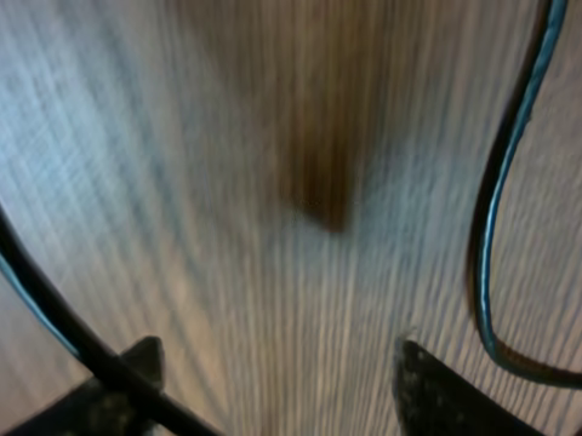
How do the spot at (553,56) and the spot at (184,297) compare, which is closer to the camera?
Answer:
the spot at (553,56)
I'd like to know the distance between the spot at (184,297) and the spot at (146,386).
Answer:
0.055 m
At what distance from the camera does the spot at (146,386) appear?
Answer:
0.081 m
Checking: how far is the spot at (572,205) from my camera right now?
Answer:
0.121 m
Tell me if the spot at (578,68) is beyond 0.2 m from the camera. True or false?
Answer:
false
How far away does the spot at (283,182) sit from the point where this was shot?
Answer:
0.116 m
